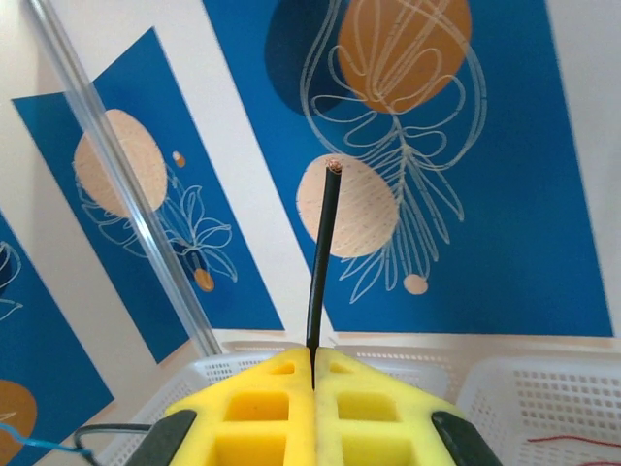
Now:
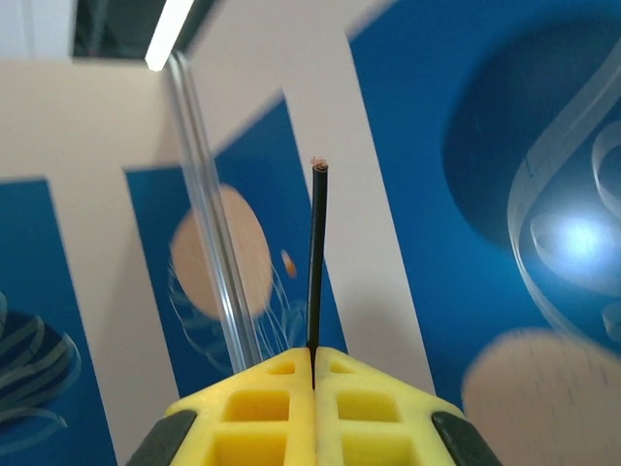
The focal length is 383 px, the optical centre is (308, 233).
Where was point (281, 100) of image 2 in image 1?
[149, 28]
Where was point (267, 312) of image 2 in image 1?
[165, 200]
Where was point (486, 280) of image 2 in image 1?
[297, 133]
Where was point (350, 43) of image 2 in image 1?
out of view
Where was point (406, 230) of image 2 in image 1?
[252, 114]
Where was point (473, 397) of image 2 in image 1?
[302, 203]
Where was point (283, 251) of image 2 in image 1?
[172, 150]
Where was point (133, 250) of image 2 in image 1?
[40, 168]
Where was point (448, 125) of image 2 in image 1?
[265, 46]
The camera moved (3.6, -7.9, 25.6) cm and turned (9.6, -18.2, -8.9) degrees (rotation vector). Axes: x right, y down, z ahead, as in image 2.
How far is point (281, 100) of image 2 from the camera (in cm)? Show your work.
Match in image 1: (149, 28)
Lens distortion: small
Without the rotation = (149, 28) rotated by (-9.6, 18.2, 8.9) degrees = (309, 104)
Parallax in x = 309 − 281 = 28 px
Pixels from centre = 309 − 308 = 1 px
Depth = (focal length × move right − pixels from centre × move ahead) / parallax = (383 × 3.6 − 1 × 25.6) / 28 = (1378.8 − 25.6) / 28 = 1353.2 / 28 = 48.3 cm
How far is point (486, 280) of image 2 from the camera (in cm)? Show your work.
Match in image 1: (297, 133)
Lens distortion: small
Without the rotation = (297, 133) rotated by (-9.6, 18.2, 8.9) degrees = (431, 206)
Parallax in y = 206 − 280 = -74 px
Pixels from centre = 206 − 233 = -27 px
Depth = (focal length × move down − pixels from centre × move ahead) / parallax = (383 × (-7.9) − (-27) × 25.6) / (-74) = (-3025.7 − (-691.2)) / (-74) = -2334.5 / (-74) = 31.5 cm
